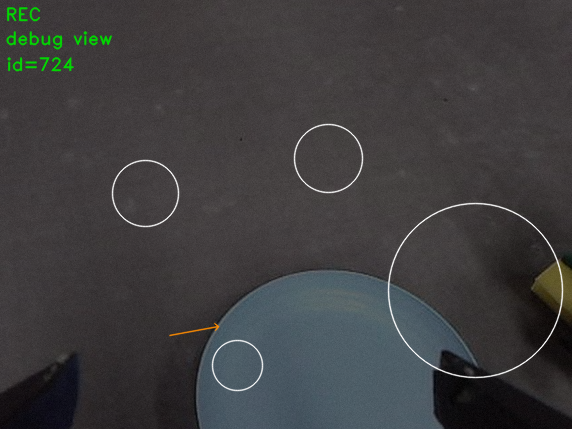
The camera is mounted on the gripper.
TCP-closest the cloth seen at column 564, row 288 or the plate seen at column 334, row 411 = The plate
